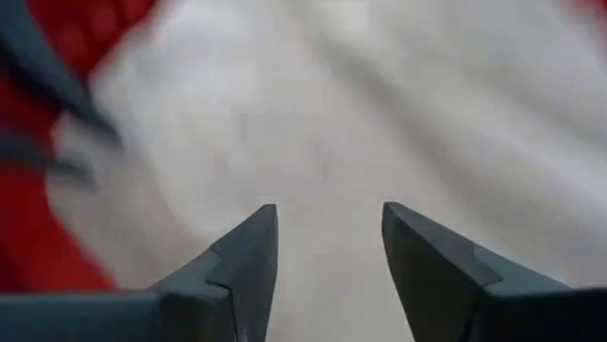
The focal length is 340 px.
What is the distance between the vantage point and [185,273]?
0.063m

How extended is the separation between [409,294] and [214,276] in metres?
0.052

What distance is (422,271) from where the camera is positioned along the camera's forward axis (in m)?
0.078

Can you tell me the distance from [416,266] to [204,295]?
51 millimetres

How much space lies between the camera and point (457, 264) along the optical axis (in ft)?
0.215

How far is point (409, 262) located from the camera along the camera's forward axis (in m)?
0.085

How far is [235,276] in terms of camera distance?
6.1cm

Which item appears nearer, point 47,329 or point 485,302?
point 47,329

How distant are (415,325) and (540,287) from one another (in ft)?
0.113

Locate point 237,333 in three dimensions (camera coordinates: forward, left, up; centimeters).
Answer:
(6.1, 1.2, -2.9)

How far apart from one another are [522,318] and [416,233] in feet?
0.107

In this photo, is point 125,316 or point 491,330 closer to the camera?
point 125,316

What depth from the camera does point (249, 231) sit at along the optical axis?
0.082 metres

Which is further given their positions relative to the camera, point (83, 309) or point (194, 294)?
point (194, 294)

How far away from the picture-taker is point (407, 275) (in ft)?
0.284

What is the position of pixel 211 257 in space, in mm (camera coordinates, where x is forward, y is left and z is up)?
(69, 19, -18)

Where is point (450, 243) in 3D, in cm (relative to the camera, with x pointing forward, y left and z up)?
(7.5, -3.3, -1.6)

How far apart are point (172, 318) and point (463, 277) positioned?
0.051m

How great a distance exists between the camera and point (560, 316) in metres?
0.043

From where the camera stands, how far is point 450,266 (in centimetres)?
6.7
